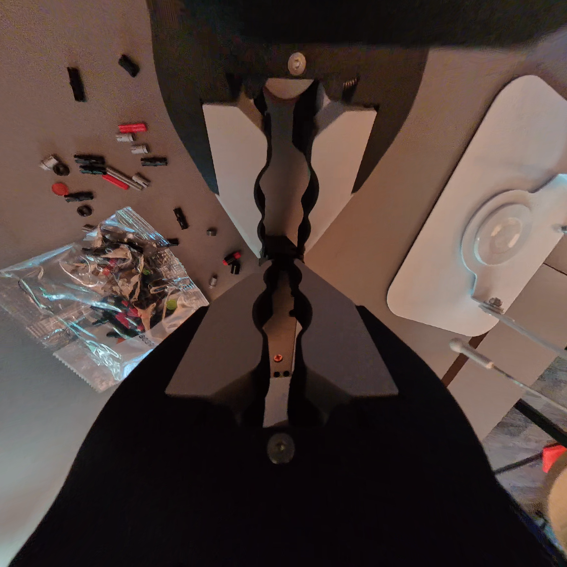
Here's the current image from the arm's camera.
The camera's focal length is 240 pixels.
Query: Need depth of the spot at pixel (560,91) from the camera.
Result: 8 inches
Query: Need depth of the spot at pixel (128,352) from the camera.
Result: 8 inches
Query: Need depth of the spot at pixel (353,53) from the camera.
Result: 3 inches
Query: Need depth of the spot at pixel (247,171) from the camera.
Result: 4 inches
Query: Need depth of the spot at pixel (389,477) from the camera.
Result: 2 inches
